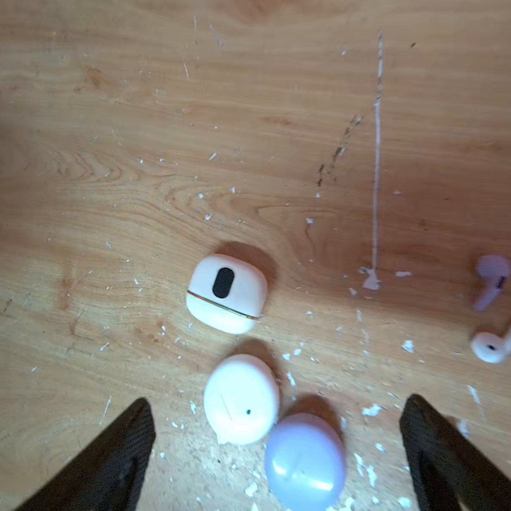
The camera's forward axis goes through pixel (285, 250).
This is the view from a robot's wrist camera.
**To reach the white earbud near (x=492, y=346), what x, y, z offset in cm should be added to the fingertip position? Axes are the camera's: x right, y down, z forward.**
(12.6, 0.4, 7.4)

